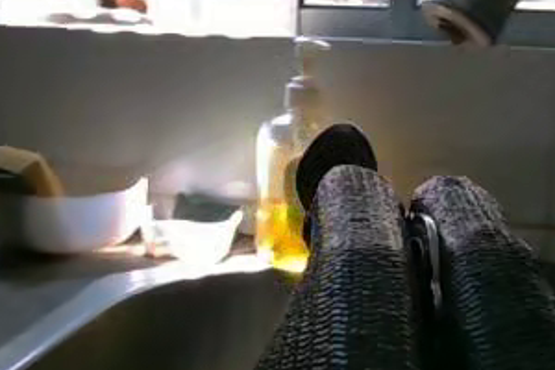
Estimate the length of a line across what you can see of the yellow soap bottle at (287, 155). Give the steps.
Actual size: about 19.7 cm
Edge pixels: (273, 266), (303, 38)
Size in pixels = sqrt((303 - 273)^2 + (266 - 38)^2) = 230 px
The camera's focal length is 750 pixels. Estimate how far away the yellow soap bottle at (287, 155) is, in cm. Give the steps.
Depth = focal length * actual size / size in pixels = 750 * 19.7 / 230 = 64.2 cm
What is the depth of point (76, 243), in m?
0.634
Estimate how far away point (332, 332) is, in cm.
6.4
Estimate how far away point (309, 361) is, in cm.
6.2
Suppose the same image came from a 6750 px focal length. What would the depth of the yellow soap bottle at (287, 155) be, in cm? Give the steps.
Depth = focal length * actual size / size in pixels = 6750 * 19.7 / 230 = 578.2 cm
